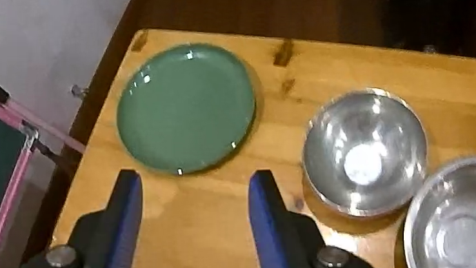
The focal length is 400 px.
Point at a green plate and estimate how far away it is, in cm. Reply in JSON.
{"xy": [187, 106], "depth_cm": 49.0}
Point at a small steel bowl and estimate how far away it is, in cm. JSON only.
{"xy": [366, 141], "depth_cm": 36.0}
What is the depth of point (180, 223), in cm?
41.9
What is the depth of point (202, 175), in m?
0.44
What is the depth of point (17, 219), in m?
1.07
